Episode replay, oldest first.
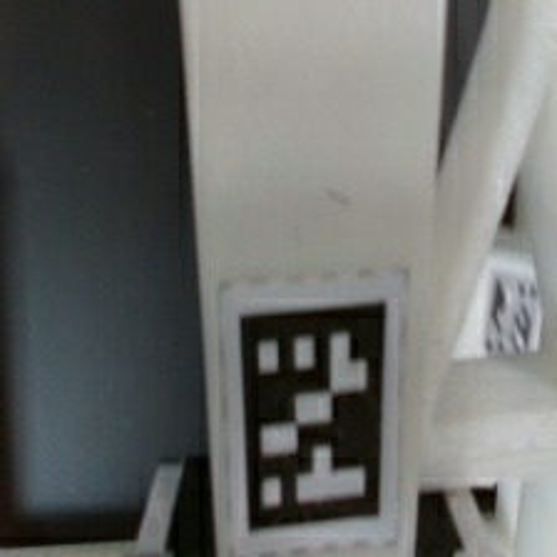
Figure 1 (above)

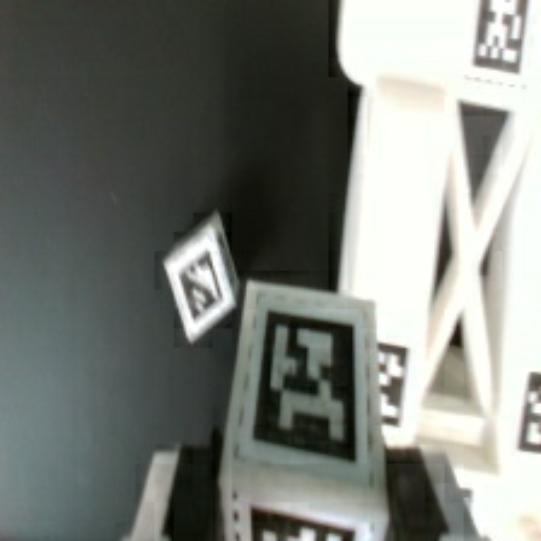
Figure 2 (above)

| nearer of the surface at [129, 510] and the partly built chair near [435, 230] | The partly built chair near [435, 230] |
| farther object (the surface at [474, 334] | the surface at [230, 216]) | The surface at [230, 216] |
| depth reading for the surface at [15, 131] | 24 centimeters |
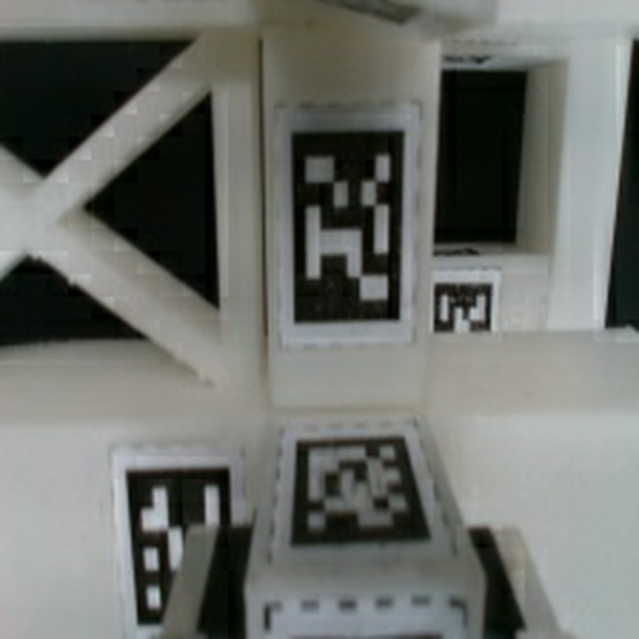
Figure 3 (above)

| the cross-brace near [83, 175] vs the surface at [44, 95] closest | The cross-brace near [83, 175] |
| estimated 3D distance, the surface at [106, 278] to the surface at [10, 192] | 2 centimeters |
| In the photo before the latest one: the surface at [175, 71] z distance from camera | 24 centimeters |
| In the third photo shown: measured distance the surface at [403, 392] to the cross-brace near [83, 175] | 7 centimeters |
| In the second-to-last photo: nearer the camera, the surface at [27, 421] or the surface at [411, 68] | The surface at [411, 68] |
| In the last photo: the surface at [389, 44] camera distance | 8 centimeters |
